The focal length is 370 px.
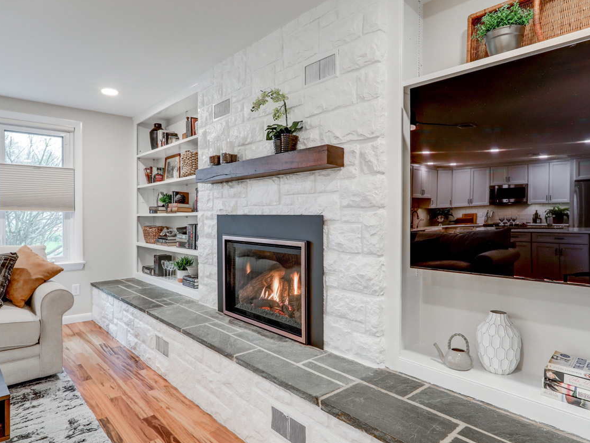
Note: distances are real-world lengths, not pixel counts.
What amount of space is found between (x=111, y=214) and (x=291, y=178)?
115 inches

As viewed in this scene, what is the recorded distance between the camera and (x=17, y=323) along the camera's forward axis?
246cm

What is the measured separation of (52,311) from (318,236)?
80.6 inches

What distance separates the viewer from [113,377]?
8.86 feet

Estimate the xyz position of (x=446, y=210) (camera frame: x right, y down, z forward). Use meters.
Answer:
(0.69, -0.05, 1.75)

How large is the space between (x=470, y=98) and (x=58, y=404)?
2.89m

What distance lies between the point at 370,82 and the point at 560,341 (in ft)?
4.67

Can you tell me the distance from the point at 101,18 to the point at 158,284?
8.37ft

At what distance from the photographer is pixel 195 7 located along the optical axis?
2119 millimetres

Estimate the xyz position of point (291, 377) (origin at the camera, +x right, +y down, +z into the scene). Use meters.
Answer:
(-0.02, 0.73, 1.76)

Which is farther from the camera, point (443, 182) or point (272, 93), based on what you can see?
point (272, 93)

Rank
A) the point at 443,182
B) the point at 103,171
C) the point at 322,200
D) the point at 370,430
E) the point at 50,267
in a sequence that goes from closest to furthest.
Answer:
the point at 370,430, the point at 443,182, the point at 322,200, the point at 50,267, the point at 103,171

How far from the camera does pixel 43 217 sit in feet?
12.8

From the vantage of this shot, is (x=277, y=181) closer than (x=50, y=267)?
Yes

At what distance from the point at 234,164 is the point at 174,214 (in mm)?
1539

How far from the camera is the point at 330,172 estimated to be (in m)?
2.08

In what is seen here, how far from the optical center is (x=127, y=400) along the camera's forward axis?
2372 mm

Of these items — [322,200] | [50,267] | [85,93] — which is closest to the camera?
[322,200]

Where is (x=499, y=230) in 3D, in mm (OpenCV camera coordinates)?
(835, 37, 1585)

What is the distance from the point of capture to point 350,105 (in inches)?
78.1

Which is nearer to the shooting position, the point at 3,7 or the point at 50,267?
the point at 3,7

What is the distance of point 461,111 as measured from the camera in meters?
1.68

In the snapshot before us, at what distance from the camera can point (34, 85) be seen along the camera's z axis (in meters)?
3.29
